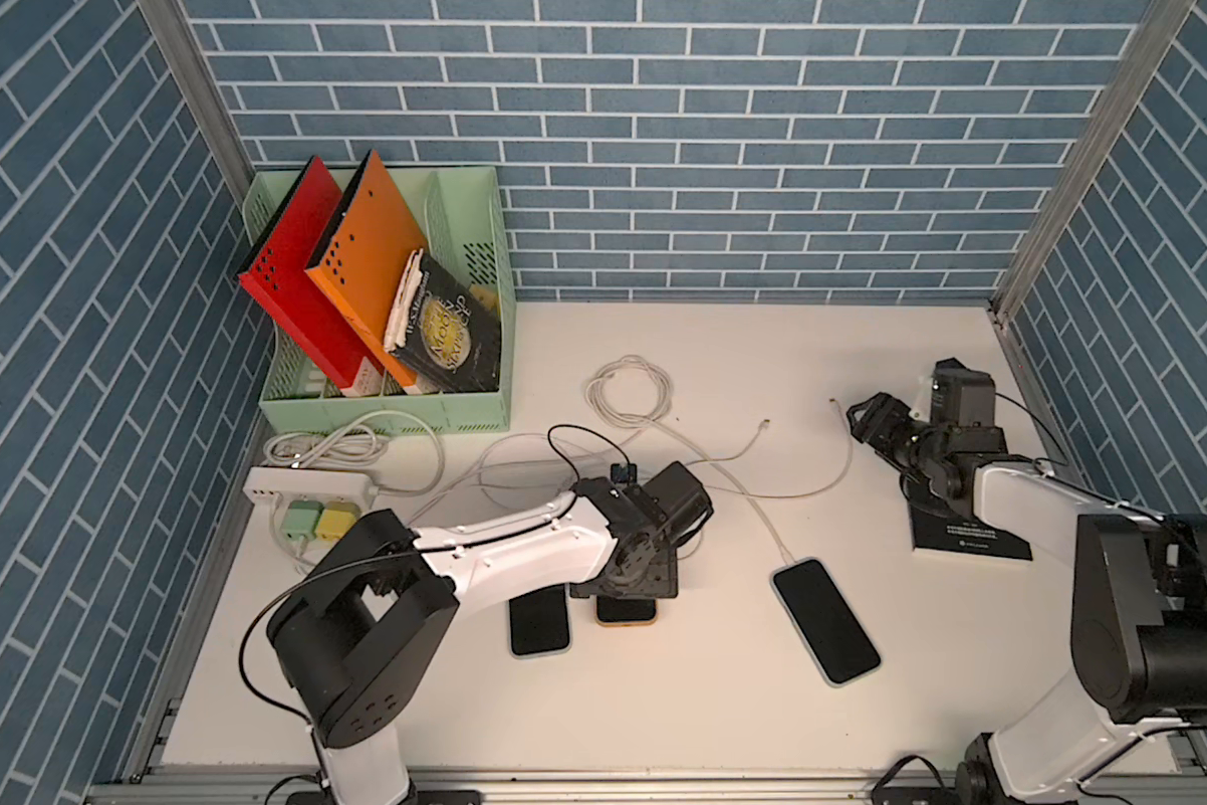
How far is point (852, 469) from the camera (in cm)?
103.8
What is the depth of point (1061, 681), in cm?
56.9
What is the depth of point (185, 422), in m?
0.94
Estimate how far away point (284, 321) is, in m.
0.91
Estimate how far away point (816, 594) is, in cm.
91.4
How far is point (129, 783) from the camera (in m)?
0.82
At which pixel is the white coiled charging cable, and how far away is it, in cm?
(626, 391), 111.8 cm
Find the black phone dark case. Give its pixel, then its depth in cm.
(811, 599), 90.7 cm
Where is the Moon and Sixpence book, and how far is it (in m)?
(444, 337), 0.996 m
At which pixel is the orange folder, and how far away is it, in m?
(366, 255), 0.949 m
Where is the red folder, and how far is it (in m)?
(277, 270), 0.876 m
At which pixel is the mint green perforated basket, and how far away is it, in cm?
(456, 215), 107.4 cm
